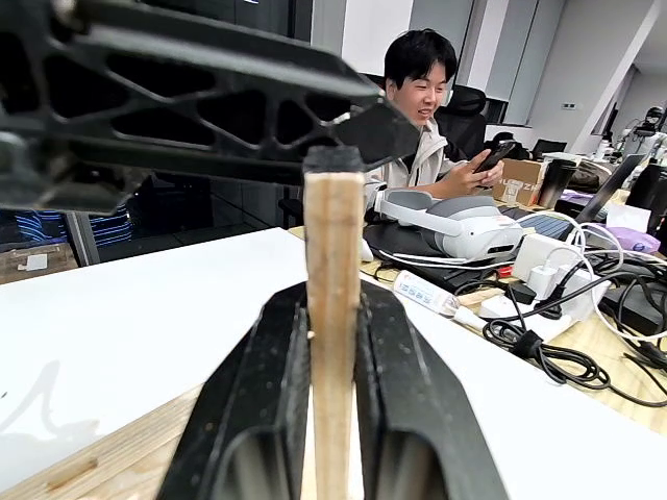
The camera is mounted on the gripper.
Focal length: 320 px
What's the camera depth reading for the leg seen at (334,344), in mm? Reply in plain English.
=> The depth is 79 millimetres.
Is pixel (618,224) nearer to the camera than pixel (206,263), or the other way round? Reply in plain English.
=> The closer one is pixel (206,263).
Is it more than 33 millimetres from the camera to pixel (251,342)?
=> Yes.
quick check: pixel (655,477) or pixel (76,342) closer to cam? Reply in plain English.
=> Pretty sure it's pixel (655,477).
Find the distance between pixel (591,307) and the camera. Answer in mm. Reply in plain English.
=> Roughly 442 millimetres from the viewpoint.
